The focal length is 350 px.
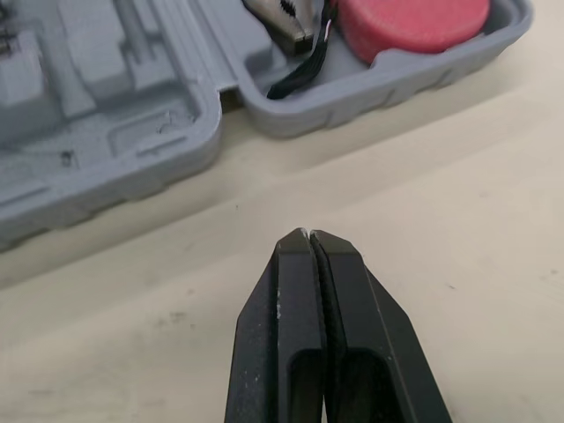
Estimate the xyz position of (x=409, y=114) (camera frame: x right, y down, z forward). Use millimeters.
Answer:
(53, -41, 144)

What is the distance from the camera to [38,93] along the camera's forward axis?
115 mm

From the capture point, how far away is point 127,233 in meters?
0.12

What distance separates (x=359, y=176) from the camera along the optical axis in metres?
0.14

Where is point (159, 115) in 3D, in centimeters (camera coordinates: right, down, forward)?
(-4.6, -3.6, 12.8)

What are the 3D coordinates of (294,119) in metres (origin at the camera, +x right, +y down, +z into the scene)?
(0.004, -0.032, 0.118)

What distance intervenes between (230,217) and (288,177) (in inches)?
1.06

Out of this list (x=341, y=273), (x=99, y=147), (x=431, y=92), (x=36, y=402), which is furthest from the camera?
(x=431, y=92)

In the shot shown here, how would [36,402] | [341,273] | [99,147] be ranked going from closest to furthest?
[341,273]
[36,402]
[99,147]

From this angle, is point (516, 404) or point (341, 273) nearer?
point (341, 273)

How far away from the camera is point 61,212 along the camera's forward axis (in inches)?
4.23

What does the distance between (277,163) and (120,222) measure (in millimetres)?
61

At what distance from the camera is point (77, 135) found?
0.12m

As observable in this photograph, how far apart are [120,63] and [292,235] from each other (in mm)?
90

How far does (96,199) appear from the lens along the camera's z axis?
109mm

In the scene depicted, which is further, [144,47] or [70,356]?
[144,47]

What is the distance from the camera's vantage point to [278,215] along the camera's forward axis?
0.13 metres

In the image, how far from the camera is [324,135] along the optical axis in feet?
0.45

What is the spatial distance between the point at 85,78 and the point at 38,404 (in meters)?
0.10

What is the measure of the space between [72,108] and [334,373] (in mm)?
124

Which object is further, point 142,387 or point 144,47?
point 144,47

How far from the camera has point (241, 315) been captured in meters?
0.07

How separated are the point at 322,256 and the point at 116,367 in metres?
0.08
